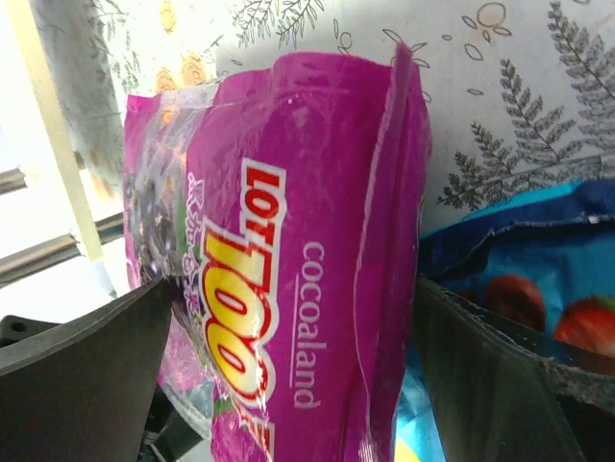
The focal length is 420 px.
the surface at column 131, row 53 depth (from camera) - 29.7 centimeters
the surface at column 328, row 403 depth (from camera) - 10.9 centimeters
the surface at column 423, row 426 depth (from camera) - 15.0 centimeters
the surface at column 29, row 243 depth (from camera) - 61.2 centimeters
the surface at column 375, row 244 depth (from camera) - 10.0 centimeters
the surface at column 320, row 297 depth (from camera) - 10.2 centimeters
